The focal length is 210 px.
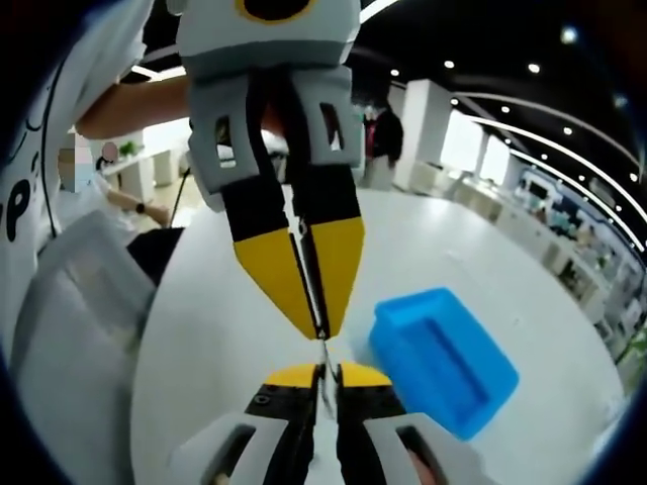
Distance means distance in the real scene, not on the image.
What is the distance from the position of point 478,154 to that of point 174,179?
5.71 metres

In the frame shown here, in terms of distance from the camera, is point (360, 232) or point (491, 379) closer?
point (360, 232)

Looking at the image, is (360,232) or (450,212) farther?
(450,212)

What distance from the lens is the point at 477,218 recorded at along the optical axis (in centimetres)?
81.6

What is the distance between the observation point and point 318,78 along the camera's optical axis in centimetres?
7.6

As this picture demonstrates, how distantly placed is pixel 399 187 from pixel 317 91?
11.078 ft

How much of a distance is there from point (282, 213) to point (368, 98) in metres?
2.01

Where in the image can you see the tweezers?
(321, 349)

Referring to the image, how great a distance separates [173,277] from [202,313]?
102 mm

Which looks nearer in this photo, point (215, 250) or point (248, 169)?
point (248, 169)

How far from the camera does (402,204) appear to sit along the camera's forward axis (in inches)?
28.69

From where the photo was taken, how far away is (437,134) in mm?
2710

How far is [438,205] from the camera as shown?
0.82 metres

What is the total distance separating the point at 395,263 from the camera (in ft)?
1.31

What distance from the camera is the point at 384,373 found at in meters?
0.21

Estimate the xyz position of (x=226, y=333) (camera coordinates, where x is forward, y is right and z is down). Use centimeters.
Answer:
(22.4, -11.8, 9.1)

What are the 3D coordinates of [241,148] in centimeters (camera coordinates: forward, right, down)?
(7.7, -3.6, -4.6)

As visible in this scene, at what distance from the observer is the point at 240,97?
0.233 feet
